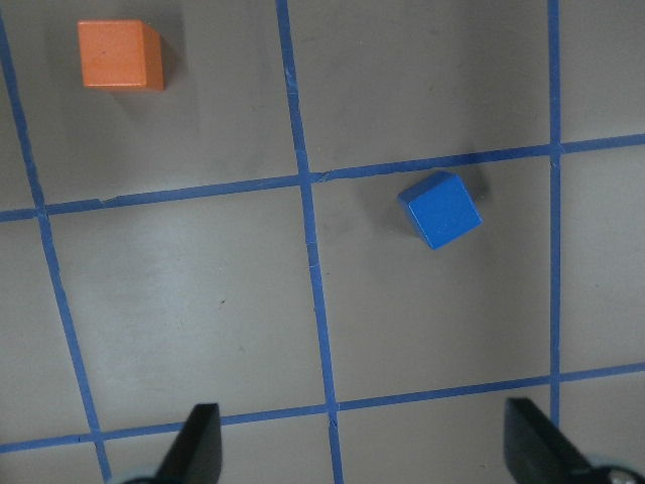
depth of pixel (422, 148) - 43.5 cm
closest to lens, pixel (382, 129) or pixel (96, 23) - Pixel (96, 23)
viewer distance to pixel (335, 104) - 42.3 cm
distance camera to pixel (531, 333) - 48.1 cm
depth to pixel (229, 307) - 46.0 cm
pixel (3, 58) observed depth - 40.2 cm
